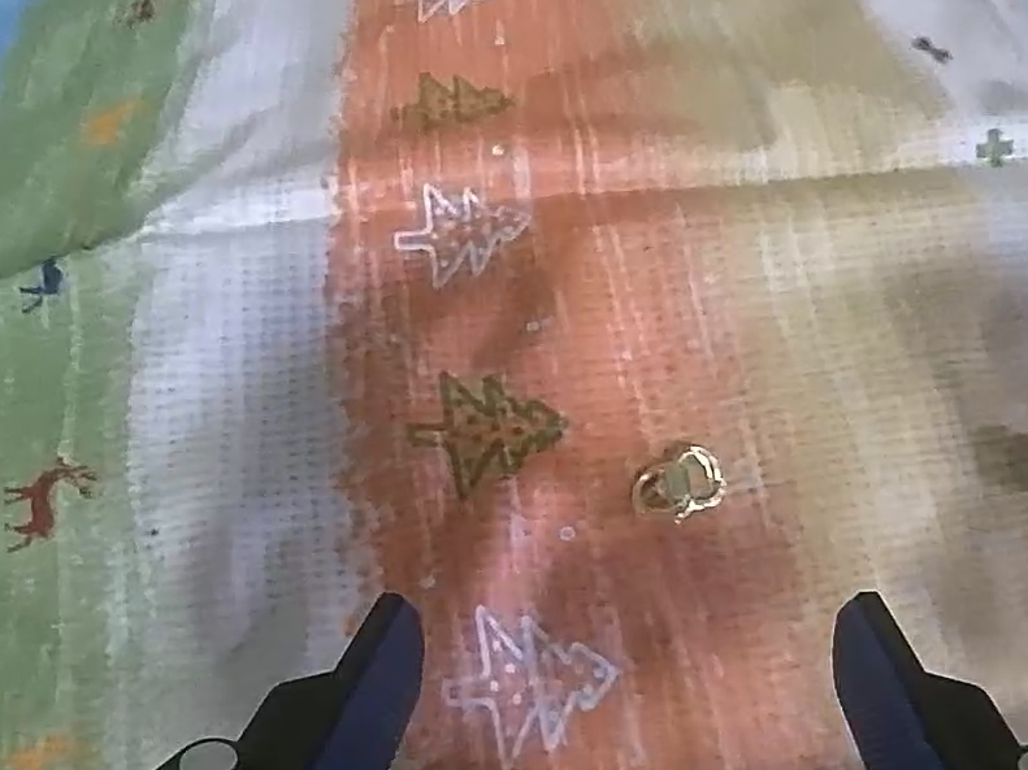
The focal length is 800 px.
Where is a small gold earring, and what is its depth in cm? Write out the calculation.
Location: (679, 482)
Endpoints: (633, 499), (719, 466)
Size in pixels = sqrt((719 - 633)^2 + (499 - 466)^2) = 92 px
Physical size: about 2.5 cm
Distance = focal length * physical size / size in pixels = 800 * 2.5 / 92 = 21.7 cm
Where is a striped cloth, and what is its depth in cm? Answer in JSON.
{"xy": [120, 388], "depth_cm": 20.5}
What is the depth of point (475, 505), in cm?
20.0
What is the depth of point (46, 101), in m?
0.26
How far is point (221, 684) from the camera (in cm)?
17.3
